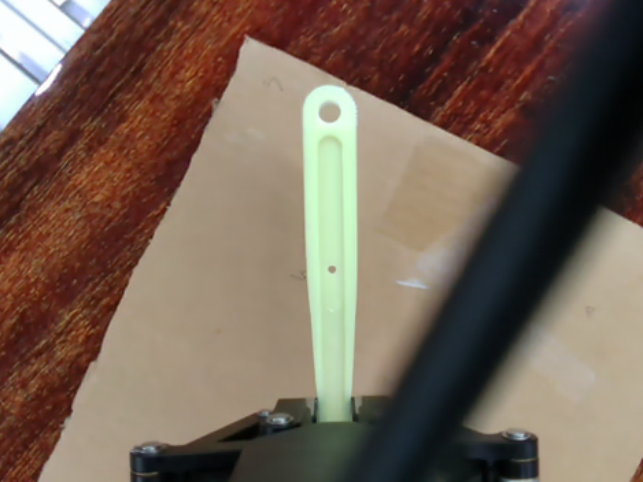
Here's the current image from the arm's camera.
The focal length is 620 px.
Is point [291, 134] less than 80 centimetres out from the lens? Answer yes or no. yes
For this image, is point [436, 189] less than 60 centimetres away from the camera? Answer yes or no. yes
Depth of point [488, 69] from the viewer? About 33.6 centimetres from the camera.
Checking: how far is point [292, 200] from my camera right now? Roughly 33.6 centimetres from the viewpoint.
